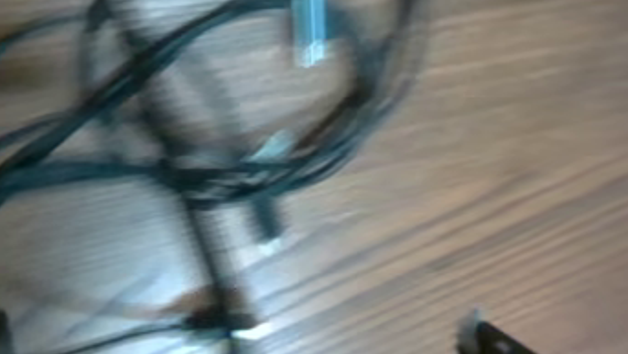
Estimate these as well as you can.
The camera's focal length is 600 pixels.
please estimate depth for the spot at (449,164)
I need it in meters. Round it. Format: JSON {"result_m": 0.28}
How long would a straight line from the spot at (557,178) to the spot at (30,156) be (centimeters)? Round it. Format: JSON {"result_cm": 24}
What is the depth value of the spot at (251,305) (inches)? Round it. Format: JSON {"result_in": 10}
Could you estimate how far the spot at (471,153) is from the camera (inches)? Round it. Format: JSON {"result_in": 11}
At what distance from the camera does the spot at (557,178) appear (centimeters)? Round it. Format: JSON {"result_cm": 31}
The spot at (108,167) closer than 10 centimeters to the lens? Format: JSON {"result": false}
